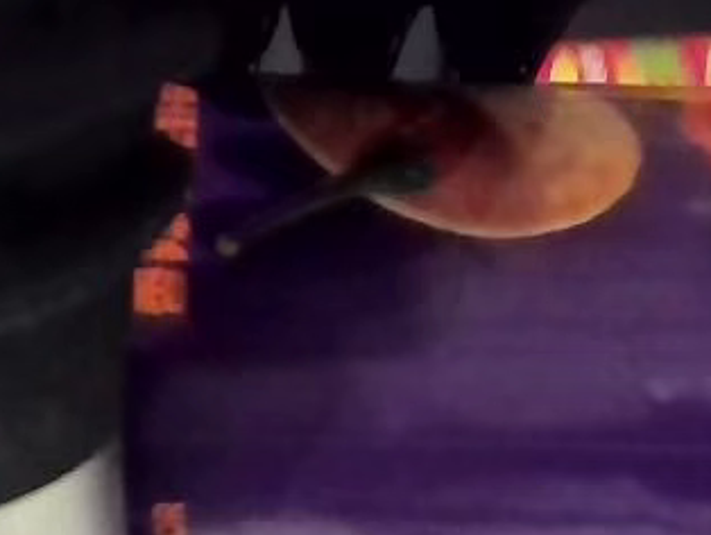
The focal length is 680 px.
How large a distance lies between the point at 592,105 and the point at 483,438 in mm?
44

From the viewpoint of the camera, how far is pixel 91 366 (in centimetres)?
5.8

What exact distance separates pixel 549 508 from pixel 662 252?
0.03 meters

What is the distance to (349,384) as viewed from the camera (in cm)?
7.5

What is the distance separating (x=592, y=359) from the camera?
3.15 inches

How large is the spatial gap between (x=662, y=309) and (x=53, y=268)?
0.07 m

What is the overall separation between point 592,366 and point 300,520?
0.04 metres

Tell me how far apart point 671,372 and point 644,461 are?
1.0 centimetres

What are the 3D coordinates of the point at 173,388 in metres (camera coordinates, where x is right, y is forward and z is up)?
(-0.020, 0.072, -0.013)

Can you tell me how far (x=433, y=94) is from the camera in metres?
0.09

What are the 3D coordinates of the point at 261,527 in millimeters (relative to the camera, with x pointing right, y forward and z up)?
(-10, 74, -29)

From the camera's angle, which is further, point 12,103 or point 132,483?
point 132,483

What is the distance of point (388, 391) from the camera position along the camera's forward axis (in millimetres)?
75

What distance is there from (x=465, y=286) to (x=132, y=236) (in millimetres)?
38

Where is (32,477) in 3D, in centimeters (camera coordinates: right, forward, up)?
(-3.0, 5.8, -1.9)

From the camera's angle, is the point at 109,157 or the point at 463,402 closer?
the point at 109,157

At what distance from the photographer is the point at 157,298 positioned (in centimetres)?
7.3

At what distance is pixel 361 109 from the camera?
0.09m

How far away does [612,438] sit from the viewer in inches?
3.13

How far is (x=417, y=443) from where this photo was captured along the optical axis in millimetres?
76

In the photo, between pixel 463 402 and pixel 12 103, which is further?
pixel 463 402
